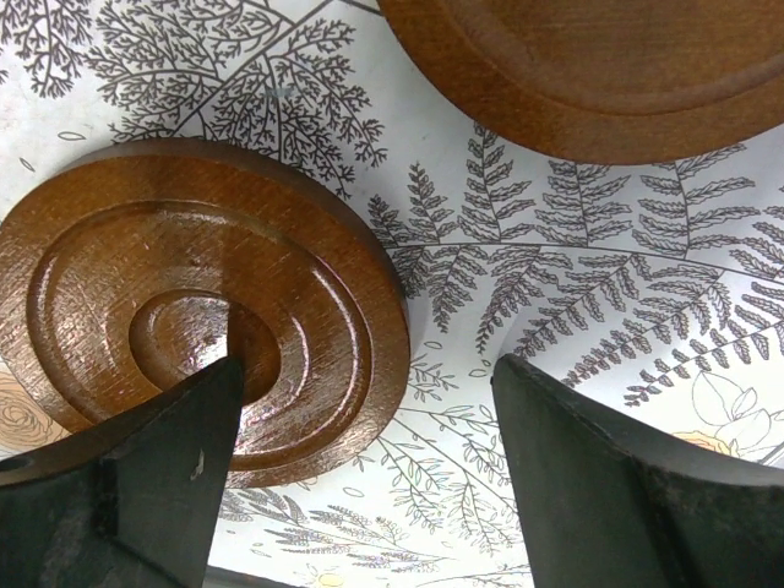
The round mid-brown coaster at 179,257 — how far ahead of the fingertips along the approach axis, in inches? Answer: approximately 0.3 inches
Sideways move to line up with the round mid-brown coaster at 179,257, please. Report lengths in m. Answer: left 0.045 metres
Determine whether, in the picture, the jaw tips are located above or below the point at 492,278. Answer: below
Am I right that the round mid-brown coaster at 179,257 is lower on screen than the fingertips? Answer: no
